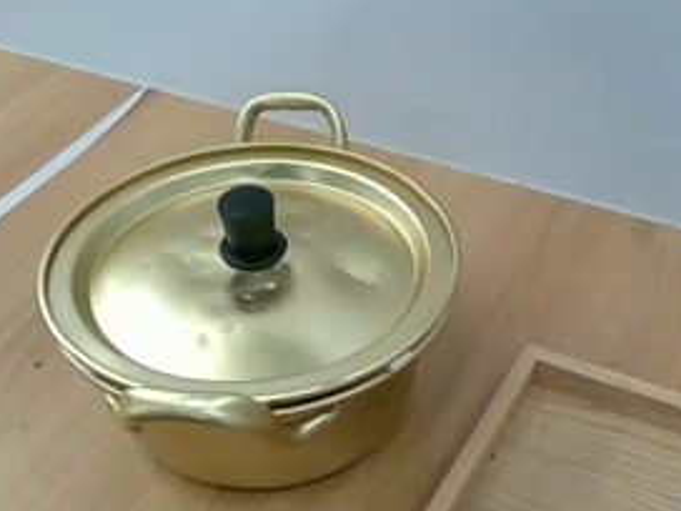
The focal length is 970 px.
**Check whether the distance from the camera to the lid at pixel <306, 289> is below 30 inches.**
Yes

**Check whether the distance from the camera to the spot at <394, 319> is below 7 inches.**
No

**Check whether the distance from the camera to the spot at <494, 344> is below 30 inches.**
Yes

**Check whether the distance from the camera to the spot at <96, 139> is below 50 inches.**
Yes

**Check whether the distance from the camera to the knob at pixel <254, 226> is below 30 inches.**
Yes

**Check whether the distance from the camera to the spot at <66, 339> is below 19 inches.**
Yes

